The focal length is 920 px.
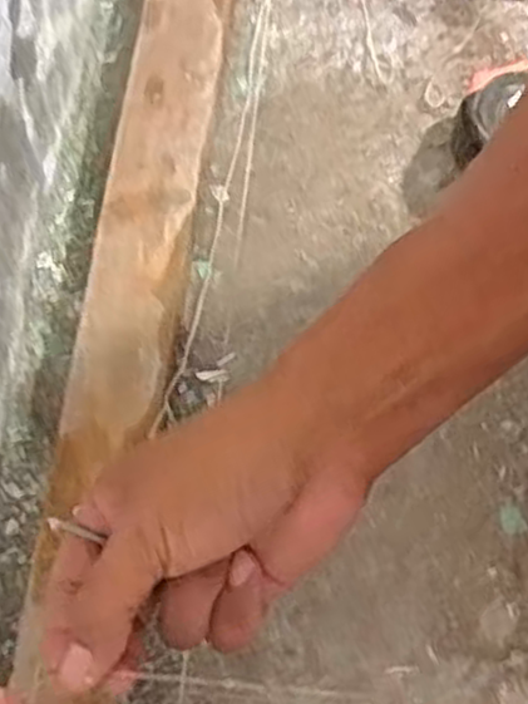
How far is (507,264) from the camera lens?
0.328 metres

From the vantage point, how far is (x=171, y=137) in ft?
1.854

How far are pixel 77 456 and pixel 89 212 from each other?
17.1 centimetres

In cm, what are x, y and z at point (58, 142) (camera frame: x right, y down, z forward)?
(-12.8, -13.0, 59.2)

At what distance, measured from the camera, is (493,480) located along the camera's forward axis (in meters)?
0.505

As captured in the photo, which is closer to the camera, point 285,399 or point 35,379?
point 285,399

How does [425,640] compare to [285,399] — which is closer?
[285,399]

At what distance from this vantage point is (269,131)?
60.8 cm

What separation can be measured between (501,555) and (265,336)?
0.183 m

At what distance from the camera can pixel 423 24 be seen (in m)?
0.627

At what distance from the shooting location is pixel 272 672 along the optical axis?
474 millimetres

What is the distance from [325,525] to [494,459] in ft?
0.623

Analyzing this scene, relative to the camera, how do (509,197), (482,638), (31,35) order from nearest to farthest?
(509,197), (482,638), (31,35)

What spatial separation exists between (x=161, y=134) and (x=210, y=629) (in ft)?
1.041

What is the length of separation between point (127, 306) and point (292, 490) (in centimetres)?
21.8

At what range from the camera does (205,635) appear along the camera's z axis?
0.362 metres

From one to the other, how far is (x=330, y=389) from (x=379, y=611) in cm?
19.7

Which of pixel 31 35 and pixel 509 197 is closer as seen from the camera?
pixel 509 197

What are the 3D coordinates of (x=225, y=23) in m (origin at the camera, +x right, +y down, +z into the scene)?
(-0.024, -0.209, 0.604)

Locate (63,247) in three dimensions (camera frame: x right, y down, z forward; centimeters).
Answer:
(-12.3, -6.3, 57.7)

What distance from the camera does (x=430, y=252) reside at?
1.092 ft

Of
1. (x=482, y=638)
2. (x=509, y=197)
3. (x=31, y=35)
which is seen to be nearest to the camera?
(x=509, y=197)

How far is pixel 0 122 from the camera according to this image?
0.498 metres
